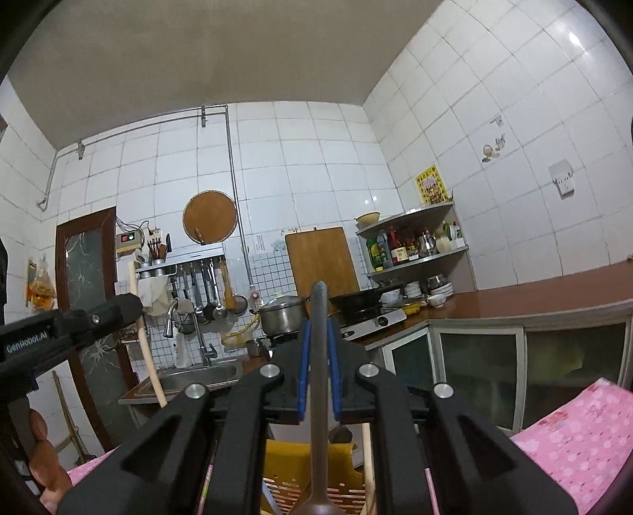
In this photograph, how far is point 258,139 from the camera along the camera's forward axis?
170.7 centimetres

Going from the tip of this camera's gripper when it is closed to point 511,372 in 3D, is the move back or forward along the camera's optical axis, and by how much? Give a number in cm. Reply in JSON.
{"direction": "forward", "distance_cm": 55.7}

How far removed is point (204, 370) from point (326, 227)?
4.030ft

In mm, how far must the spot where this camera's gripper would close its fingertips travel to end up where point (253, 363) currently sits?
1150

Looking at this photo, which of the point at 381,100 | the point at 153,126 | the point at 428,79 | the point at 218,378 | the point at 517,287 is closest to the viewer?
the point at 218,378

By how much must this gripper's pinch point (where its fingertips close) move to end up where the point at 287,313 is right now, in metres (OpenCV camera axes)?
(-0.140, 0.214, 0.999)

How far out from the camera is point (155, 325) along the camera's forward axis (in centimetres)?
124.1

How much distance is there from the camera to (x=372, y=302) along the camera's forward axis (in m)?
1.284

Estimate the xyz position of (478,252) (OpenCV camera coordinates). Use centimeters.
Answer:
(107.3, -5.4, 136.4)

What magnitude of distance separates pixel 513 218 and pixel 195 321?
191.5 cm

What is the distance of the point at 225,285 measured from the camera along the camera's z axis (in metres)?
1.379

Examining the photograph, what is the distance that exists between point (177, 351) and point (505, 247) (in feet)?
6.760

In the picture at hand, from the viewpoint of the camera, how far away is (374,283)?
1.761 meters

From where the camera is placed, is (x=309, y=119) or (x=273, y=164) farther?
(x=309, y=119)

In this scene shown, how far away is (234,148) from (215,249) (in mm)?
807

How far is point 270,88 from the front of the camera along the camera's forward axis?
5.472 ft

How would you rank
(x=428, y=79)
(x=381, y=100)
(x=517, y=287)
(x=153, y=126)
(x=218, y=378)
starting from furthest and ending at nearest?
(x=381, y=100), (x=153, y=126), (x=428, y=79), (x=517, y=287), (x=218, y=378)

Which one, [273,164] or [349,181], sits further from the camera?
[349,181]

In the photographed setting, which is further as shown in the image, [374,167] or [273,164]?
[374,167]

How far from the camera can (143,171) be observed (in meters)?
1.369

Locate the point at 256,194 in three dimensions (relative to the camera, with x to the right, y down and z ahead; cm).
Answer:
(-41.9, -45.5, 161.7)

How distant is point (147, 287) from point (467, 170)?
82.45 inches

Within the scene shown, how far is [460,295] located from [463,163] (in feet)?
2.943

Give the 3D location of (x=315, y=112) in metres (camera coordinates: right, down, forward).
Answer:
(-0.013, -1.354, 1.949)

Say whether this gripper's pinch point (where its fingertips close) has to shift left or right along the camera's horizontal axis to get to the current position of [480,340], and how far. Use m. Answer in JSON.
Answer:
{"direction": "right", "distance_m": 0.716}

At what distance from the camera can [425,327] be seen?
3.747 feet

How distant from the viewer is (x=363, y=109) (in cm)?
215.6
